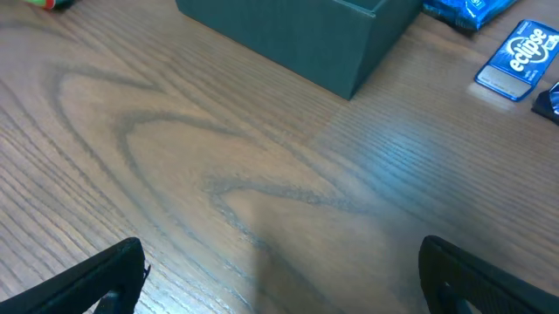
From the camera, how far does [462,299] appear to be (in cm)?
8.1

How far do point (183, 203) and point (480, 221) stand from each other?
0.652ft

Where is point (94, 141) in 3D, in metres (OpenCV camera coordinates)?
(-0.141, -0.011, 0.217)

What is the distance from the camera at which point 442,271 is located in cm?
8.2

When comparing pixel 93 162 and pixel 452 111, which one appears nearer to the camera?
pixel 93 162

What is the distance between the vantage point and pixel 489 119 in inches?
8.90

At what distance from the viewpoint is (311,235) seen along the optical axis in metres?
0.182

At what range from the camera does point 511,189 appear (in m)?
0.196

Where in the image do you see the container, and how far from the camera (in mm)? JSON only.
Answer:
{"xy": [297, 36], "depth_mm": 220}

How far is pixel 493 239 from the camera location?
180mm

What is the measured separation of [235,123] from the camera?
224mm

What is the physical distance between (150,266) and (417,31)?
0.308 m

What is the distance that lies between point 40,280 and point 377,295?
0.202m

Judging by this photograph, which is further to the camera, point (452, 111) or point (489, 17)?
point (489, 17)

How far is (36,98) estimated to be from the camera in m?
0.239

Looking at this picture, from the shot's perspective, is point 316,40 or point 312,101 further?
point 312,101

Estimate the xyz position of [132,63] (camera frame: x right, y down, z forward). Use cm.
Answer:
(-13.3, -8.5, 25.8)

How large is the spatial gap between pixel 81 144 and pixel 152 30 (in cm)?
13.6
